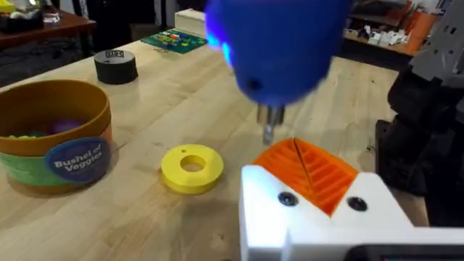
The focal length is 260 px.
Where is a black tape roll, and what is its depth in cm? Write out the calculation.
Position in the image: (114, 61)
Endpoints: (96, 67), (135, 67)
Size in the image = 135 - 96 = 39 px
Actual size ≈ 8.2 cm
Distance from the camera = focal length × actual size / size in the image = 260 × 8.2 / 39 = 54.7 cm
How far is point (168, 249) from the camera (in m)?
0.293
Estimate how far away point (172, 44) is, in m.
0.823
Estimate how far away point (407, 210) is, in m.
0.377
